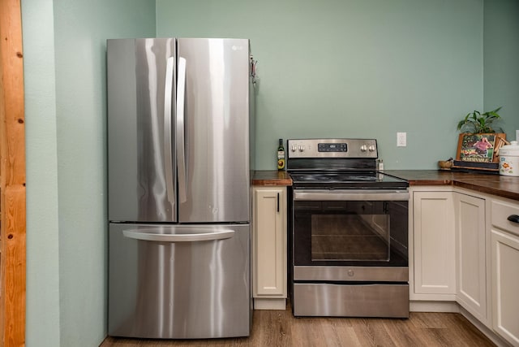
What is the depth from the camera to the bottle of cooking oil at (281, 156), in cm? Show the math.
Opposite edges: (280, 138), (281, 170)
True span across the line of sight ≈ 26.6 cm
Apparent span = √((281 - 280)² + (170 - 138)²) = 32 px
Focal length ≈ 310 px
Distance from the camera = focal length × true span / apparent span = 310 × 26.6 / 32 = 257.7 cm
